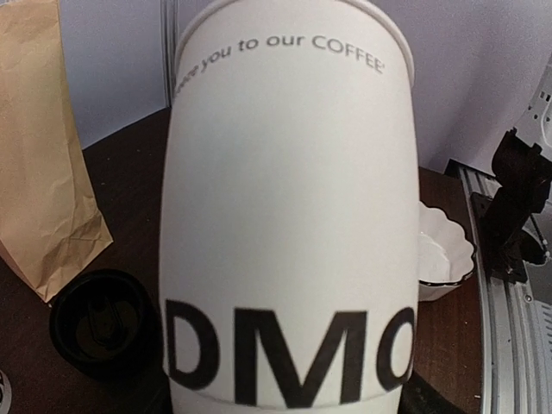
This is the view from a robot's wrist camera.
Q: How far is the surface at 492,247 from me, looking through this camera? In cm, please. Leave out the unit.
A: 33.3
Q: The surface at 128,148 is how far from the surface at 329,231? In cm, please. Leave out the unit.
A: 54.5
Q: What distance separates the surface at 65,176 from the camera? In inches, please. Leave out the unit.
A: 8.3
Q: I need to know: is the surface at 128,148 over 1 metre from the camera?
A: No.
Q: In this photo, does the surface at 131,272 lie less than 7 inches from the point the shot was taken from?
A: No.
